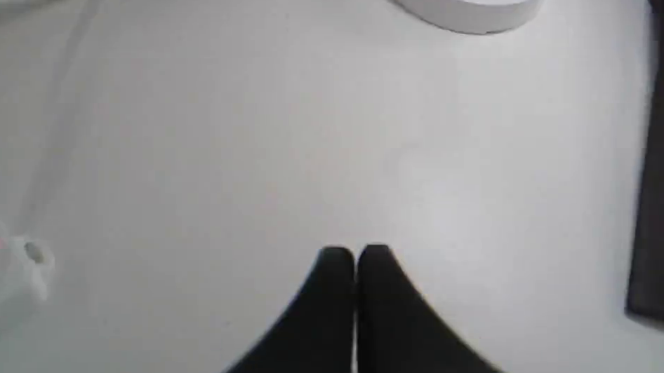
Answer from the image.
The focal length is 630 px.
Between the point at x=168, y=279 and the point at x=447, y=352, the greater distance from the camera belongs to the point at x=168, y=279.
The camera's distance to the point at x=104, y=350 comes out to 340 millimetres.
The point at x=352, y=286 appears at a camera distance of 100 millimetres.
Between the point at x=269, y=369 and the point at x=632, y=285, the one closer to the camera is the point at x=269, y=369.
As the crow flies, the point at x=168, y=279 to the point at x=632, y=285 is 279 millimetres.
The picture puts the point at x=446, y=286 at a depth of 382 millimetres.
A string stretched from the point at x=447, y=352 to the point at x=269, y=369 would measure 22 millimetres.
